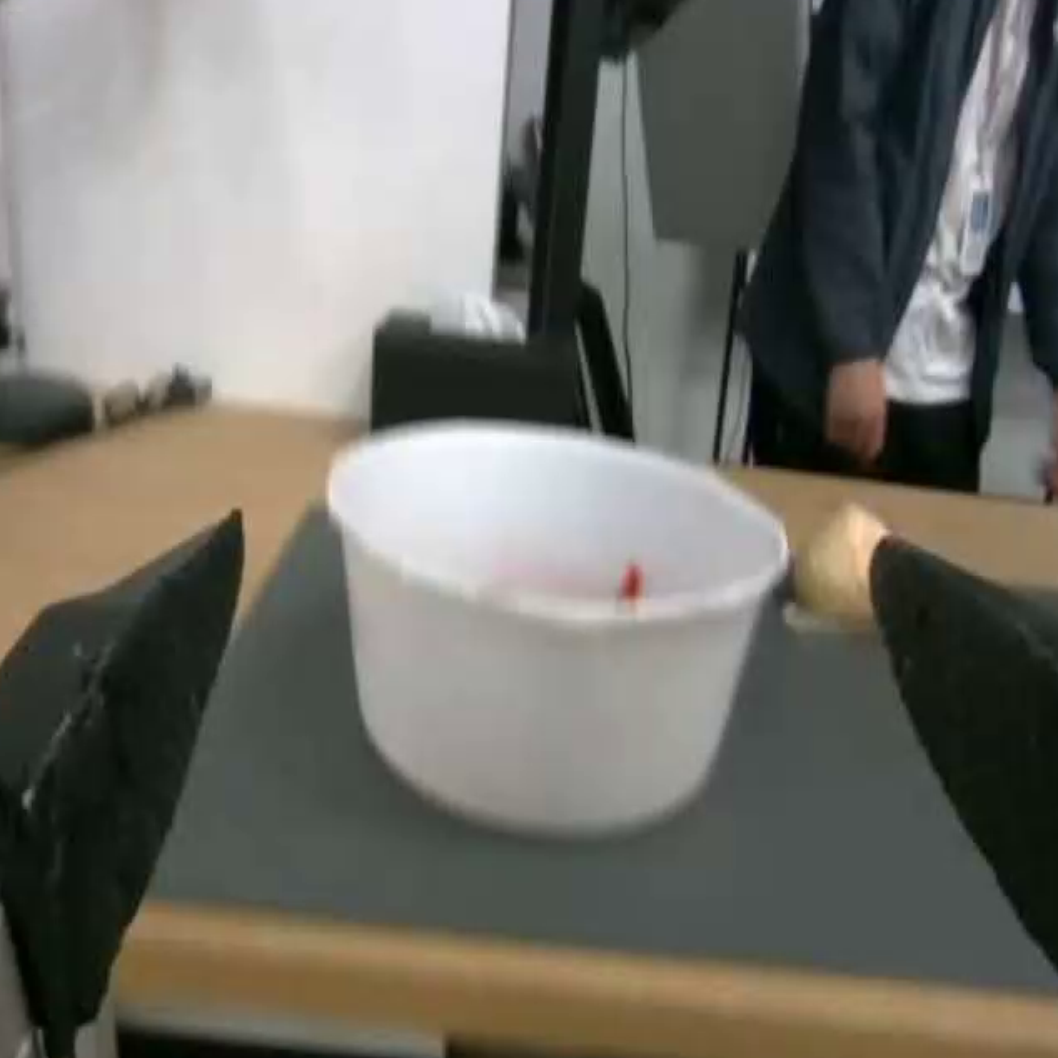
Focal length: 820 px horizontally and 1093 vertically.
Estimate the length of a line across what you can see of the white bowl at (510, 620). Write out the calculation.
True span: about 17.7 cm
Edge pixels: (345, 574), (736, 684)
Apparent span = sqrt((736 - 345)^2 + (684 - 574)^2) = 406 px
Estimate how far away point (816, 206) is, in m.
1.140
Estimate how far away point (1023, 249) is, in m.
1.143
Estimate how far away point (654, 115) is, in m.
2.002
